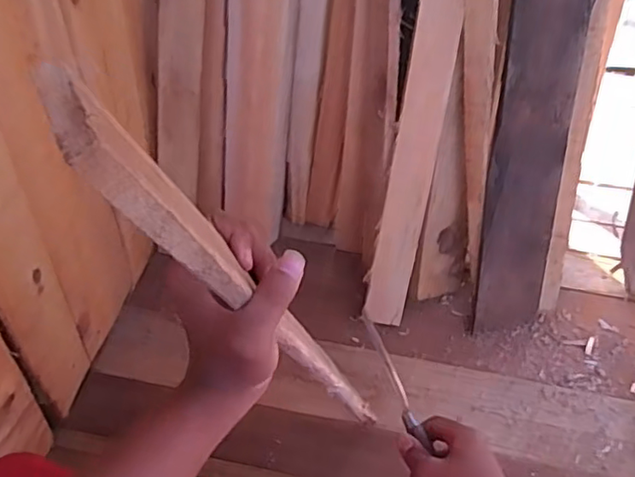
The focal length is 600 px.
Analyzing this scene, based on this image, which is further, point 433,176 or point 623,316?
point 623,316

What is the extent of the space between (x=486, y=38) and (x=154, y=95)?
447mm

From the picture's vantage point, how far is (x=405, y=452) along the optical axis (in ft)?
1.76

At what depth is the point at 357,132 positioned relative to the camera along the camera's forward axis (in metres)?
0.87

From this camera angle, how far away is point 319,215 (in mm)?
994

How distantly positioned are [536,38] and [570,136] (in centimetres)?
13.8

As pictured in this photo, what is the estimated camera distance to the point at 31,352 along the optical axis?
0.63 m

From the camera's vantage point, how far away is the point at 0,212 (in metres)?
0.55

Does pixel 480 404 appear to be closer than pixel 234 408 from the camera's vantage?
No

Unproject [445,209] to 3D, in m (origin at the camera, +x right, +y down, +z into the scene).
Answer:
(0.181, -0.042, 0.846)

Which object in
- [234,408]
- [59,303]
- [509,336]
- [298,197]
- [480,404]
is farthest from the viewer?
[298,197]

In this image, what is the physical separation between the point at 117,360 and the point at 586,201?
0.87 m

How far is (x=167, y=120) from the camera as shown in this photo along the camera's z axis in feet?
2.75

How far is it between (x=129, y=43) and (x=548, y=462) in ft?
2.40

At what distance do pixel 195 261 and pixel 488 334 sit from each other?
0.67 metres

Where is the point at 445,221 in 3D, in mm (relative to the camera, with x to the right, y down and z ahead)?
(185, -24, 857)

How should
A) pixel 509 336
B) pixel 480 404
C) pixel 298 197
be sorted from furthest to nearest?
pixel 298 197 → pixel 509 336 → pixel 480 404

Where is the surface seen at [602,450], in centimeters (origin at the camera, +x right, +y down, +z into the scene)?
(35.6, 26.6, 74.6)

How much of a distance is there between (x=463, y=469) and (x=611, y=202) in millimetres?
804

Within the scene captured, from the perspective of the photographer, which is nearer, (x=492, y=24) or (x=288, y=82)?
(x=492, y=24)

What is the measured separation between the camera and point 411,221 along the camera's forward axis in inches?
32.31

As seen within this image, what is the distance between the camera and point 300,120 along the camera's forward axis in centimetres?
91.9

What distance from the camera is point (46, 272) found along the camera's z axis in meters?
0.64
